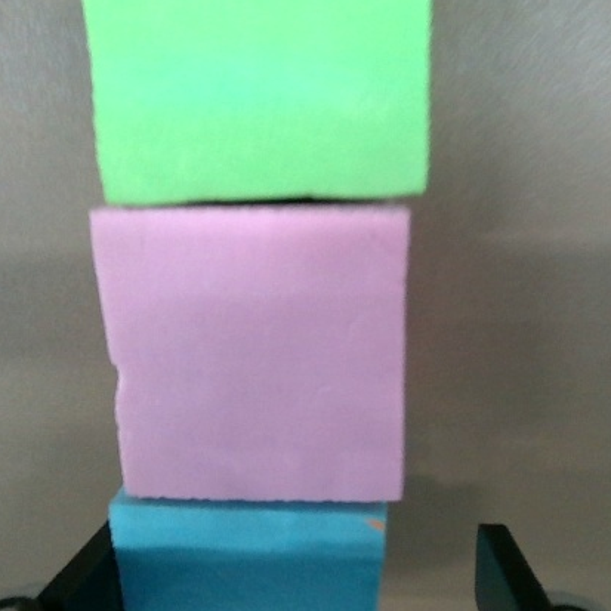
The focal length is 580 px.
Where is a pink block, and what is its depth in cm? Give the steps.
Pixel: (253, 320)
Endpoints: (110, 353), (403, 353)
Apparent span = 403 - 110 = 293 px
Physical span ≈ 5.8 cm
Depth = focal length * physical span / apparent span = 580 * 5.8 / 293 = 11.5 cm
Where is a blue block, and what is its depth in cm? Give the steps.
Pixel: (246, 593)
Endpoints: (122, 587), (377, 598)
Apparent span = sqrt((377 - 122)^2 + (598 - 587)^2) = 255 px
Physical span ≈ 5.8 cm
Depth = focal length * physical span / apparent span = 580 * 5.8 / 255 = 13.2 cm
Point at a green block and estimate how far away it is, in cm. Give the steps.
Pixel: (246, 85)
Endpoints: (93, 89), (428, 89)
Apparent span = 428 - 93 = 335 px
Physical span ≈ 5.8 cm
Depth = focal length * physical span / apparent span = 580 * 5.8 / 335 = 10.0 cm
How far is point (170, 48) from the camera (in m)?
0.098
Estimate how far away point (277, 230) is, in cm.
10.7
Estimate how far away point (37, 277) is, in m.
0.168
